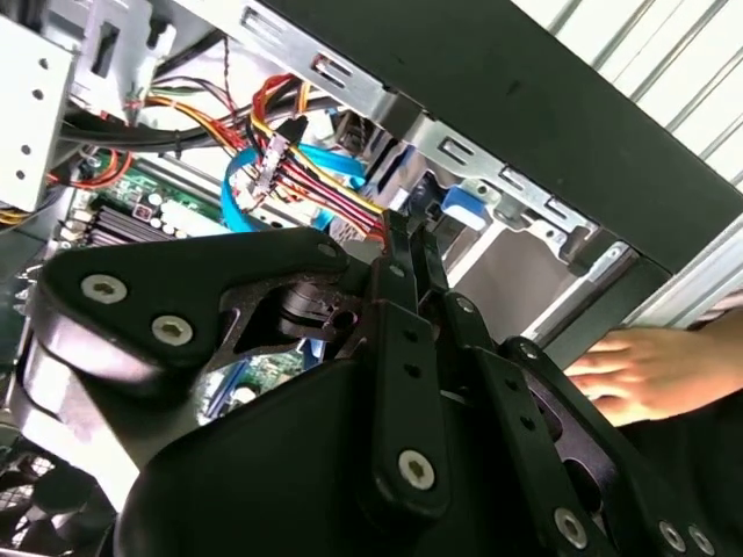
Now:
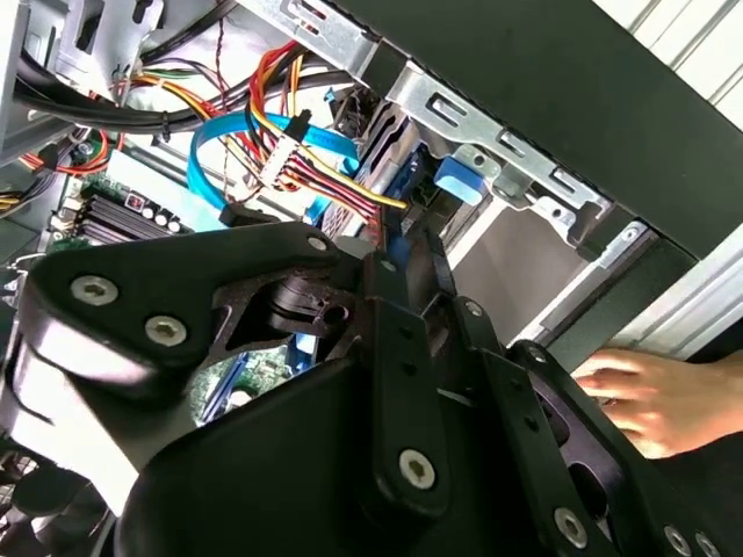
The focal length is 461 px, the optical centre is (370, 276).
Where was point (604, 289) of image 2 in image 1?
[591, 300]
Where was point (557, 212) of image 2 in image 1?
[551, 233]
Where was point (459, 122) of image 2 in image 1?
[466, 161]
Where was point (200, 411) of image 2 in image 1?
[204, 408]
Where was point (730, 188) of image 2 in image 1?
[700, 214]
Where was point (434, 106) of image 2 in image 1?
[445, 147]
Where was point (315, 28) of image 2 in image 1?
[341, 83]
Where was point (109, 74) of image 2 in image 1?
[123, 96]
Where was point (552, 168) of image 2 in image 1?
[547, 199]
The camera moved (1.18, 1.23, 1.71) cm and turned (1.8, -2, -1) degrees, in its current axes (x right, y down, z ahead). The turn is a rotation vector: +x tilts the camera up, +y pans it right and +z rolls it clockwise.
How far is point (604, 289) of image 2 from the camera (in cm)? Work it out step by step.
In image 1: (591, 300)
Lens distortion: small
Without the rotation = (591, 300) rotated by (-1.8, 2, 1) degrees = (611, 319)
Parallax in y = 319 - 289 = 30 px
Pixels from centre = 319 - 276 = 43 px
Depth = (focal length × move down - pixels from centre × move ahead) / parallax = (461 × 1.23 - 43 × 1.71) / 30 = (567.03 - 73.53) / 30 = 493.5 / 30 = 16.4 cm
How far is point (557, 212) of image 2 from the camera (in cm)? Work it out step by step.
In image 1: (551, 233)
Lens distortion: small
Without the rotation = (551, 233) rotated by (-1.8, 2, 1) degrees = (570, 250)
Parallax in y = 250 - 212 = 38 px
Pixels from centre = 250 - 276 = -26 px
Depth = (focal length × move down - pixels from centre × move ahead) / parallax = (461 × 1.23 - (-26) × 1.71) / 38 = (567.03 - (-44.46)) / 38 = 611.49 / 38 = 16.1 cm
